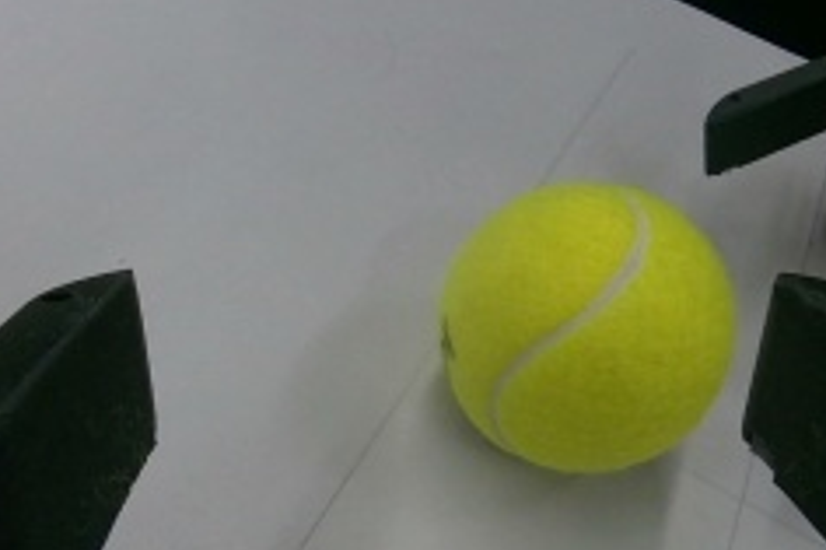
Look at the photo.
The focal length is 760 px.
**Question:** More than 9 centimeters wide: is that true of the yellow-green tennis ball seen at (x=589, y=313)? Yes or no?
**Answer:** no

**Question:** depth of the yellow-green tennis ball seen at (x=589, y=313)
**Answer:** approximately 0.148 meters

